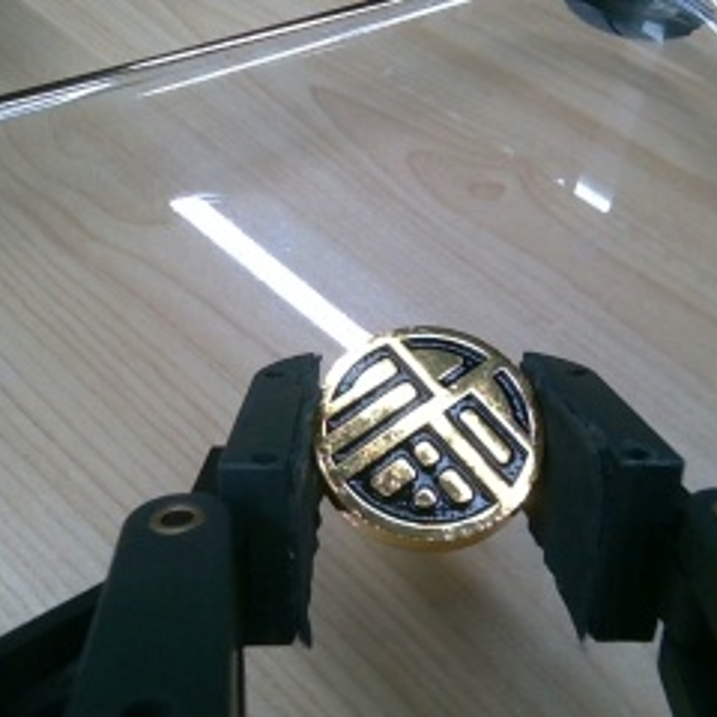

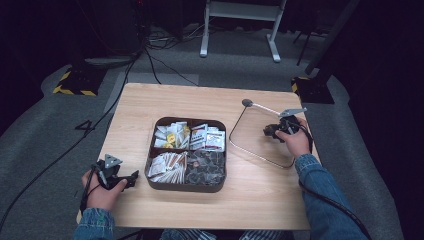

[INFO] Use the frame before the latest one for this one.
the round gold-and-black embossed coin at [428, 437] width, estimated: 3.0 centimetres
